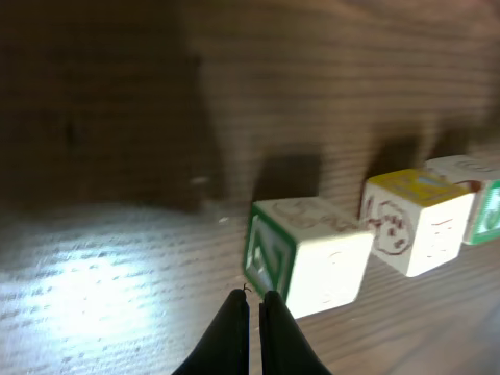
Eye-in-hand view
Input: Is the measured width of the Z-sided block at pixel (308, 244) below 7 centimetres?
a: No
b: Yes
Output: b
Input: Which horizontal direction in the frame leads the whitish block at pixel (498, 183) to the Z-sided block at pixel (308, 244)?
a: left
b: right
Output: a
Input: Up or down in the image: which way must the whitish block at pixel (498, 183) move to reach the Z-sided block at pixel (308, 244)?
a: down
b: up
Output: a
